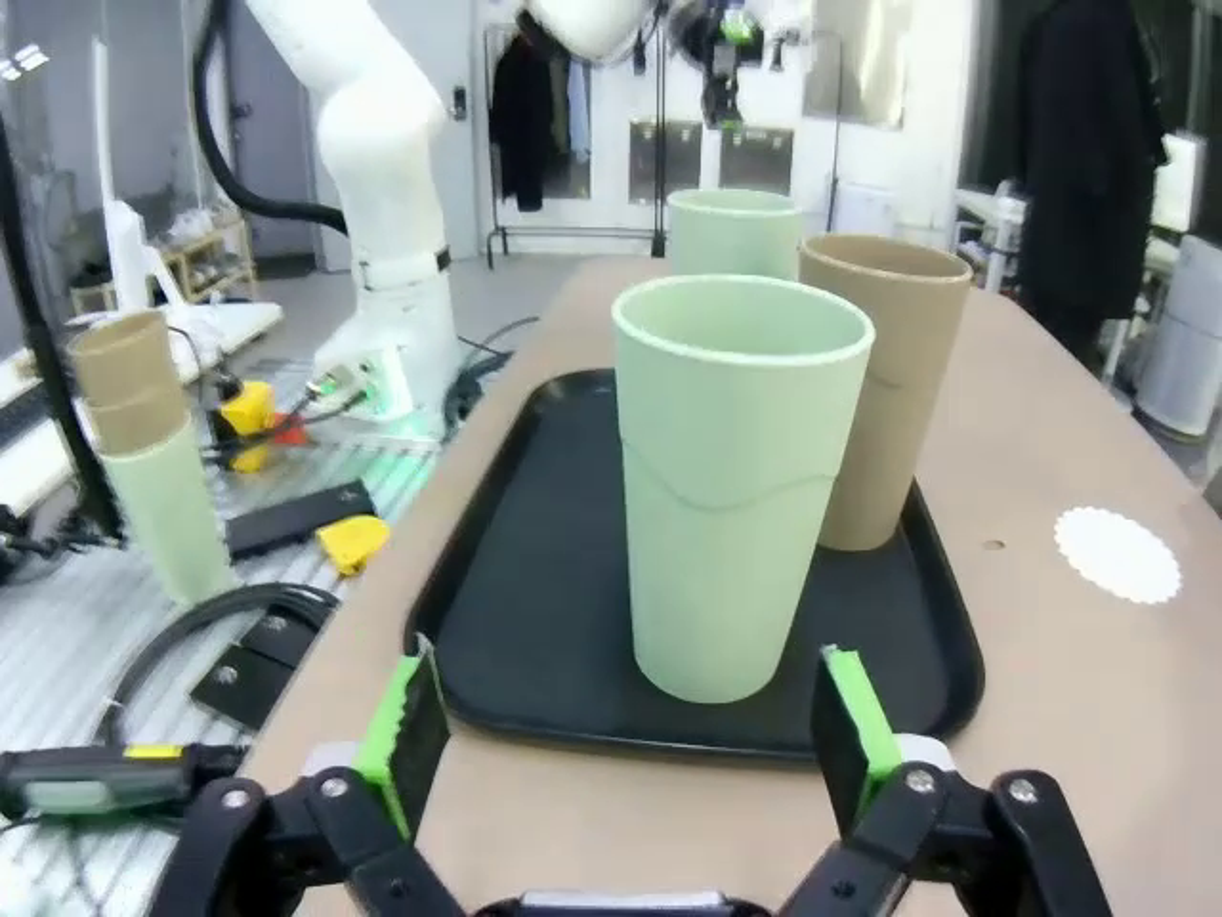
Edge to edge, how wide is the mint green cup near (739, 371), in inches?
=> ~2.8 inches
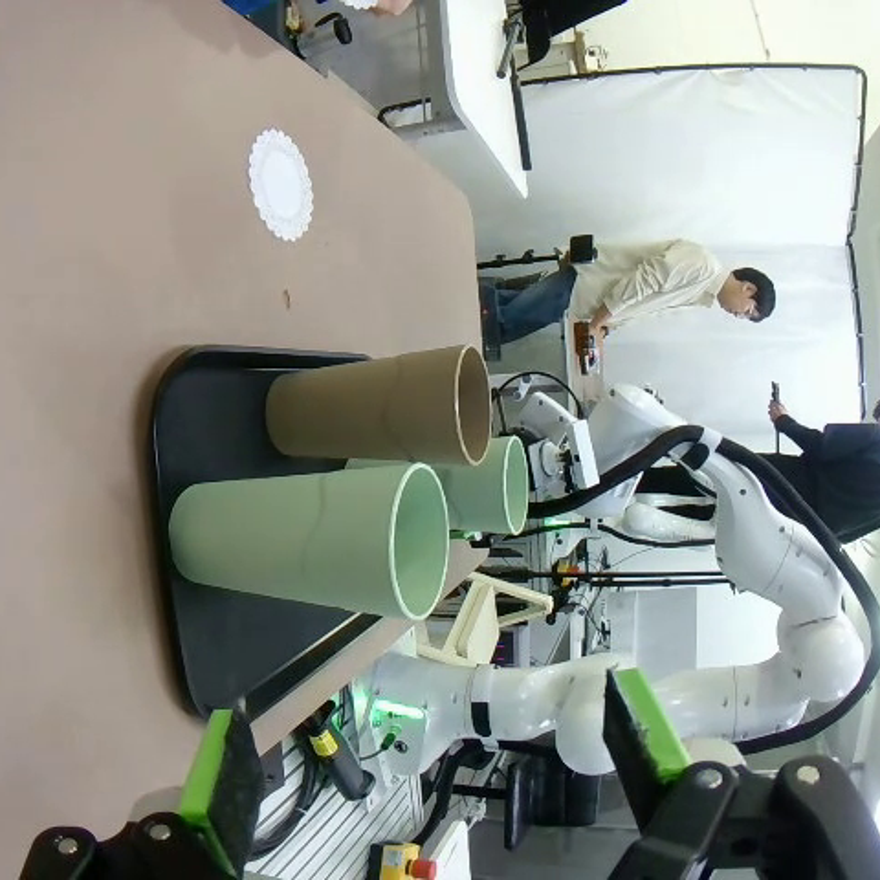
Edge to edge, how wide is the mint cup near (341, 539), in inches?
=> ~2.6 inches
